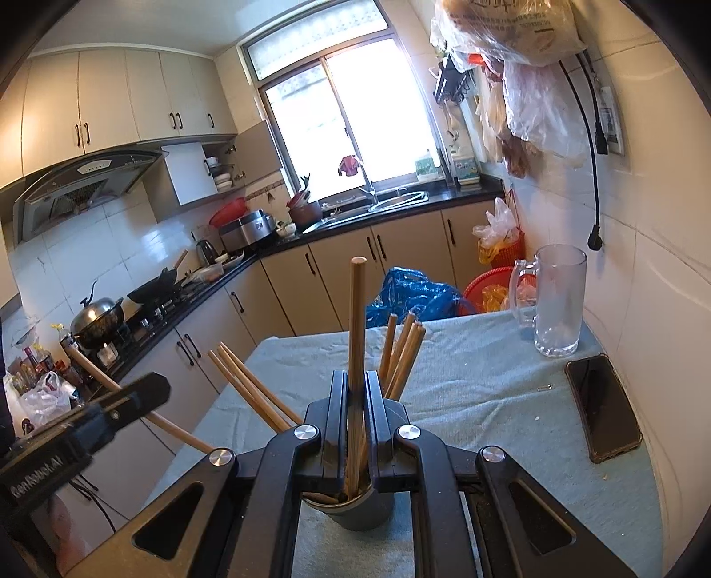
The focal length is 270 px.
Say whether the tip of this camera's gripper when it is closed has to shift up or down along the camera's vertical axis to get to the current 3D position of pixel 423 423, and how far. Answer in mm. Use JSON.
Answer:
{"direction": "down", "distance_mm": 114}

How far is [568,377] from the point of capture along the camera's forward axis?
0.28m

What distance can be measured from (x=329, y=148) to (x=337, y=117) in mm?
254

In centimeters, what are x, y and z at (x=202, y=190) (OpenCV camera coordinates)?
(-96.5, -76.0, 147.1)

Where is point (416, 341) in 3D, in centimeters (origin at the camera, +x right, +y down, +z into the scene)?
(3.7, 1.9, 15.0)

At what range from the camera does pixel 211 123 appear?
1422 mm

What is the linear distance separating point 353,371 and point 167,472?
0.48 m

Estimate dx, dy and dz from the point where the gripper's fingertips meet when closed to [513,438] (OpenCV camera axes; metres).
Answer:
(0.190, 0.117, 0.124)

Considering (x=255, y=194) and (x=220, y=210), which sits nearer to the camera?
(x=220, y=210)

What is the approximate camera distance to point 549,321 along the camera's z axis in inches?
12.49

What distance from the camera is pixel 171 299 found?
3.977ft

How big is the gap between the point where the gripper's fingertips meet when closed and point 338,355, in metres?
0.39

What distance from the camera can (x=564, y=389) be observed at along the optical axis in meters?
0.27

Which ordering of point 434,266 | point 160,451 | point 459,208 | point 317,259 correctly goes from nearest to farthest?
point 160,451
point 459,208
point 434,266
point 317,259

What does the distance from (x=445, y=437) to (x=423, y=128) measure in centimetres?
188.6

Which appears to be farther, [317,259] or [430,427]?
[317,259]

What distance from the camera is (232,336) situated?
4.309ft

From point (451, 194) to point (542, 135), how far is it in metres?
0.95

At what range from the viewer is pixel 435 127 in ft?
4.74

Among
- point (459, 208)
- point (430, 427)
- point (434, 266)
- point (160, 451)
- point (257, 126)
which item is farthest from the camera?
point (257, 126)

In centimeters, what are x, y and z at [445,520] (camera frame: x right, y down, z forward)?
(2.1, 4.8, 4.4)

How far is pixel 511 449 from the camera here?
242 mm

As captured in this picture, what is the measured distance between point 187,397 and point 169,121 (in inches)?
61.34

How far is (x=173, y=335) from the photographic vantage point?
0.98m

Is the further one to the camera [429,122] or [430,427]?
[429,122]

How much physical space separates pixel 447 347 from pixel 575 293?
231mm

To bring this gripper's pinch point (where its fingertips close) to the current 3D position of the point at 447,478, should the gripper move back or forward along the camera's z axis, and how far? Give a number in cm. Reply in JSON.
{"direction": "back", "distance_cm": 7.2}
